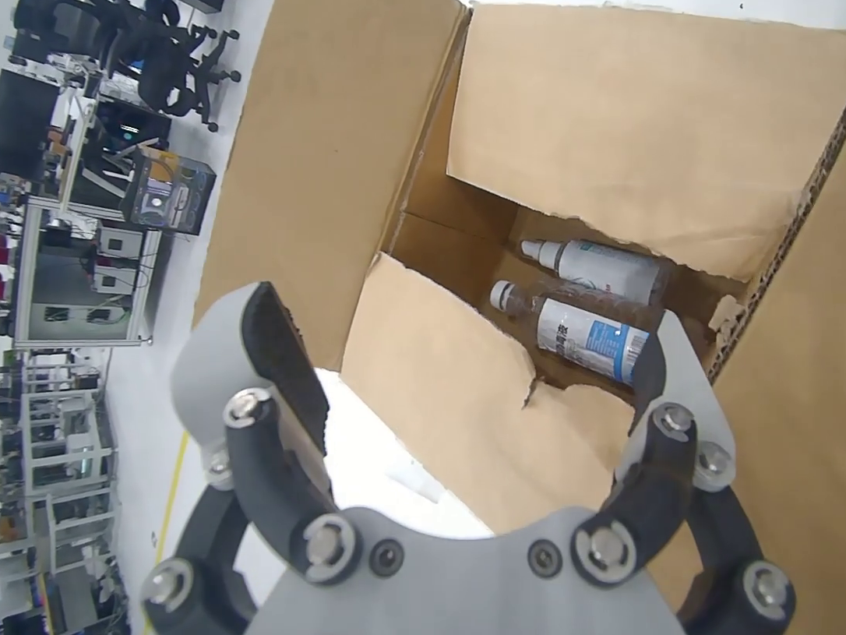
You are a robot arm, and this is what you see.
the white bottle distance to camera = 0.31 m
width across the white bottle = 0.04 m
